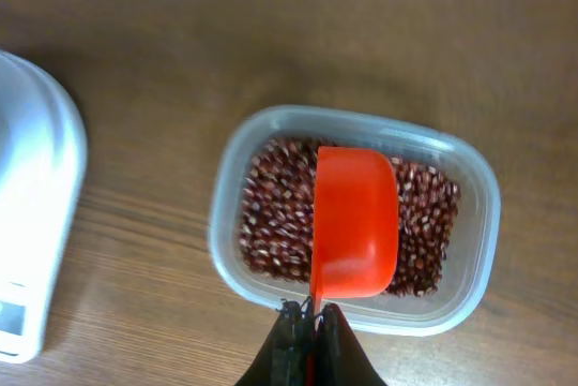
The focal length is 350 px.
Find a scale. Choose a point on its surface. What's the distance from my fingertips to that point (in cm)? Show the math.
Where the fingertips would meet: pixel (316, 320), depth ≈ 9.5 cm
Scale: pixel (31, 132), depth ≈ 24.0 cm
Forward = object depth − fingertip depth = 24.0 − 9.5 = 14.5 cm
Right of the fingertips ≈ -19.9 cm
Down from the fingertips ≈ -7.7 cm
Straight-line distance = √(forward² + right² + down²) = √(14.5² + (-19.9)² + (-7.7)²) = 25.8 cm
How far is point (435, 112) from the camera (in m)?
0.274
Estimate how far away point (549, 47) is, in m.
0.276
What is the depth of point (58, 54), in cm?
28.5
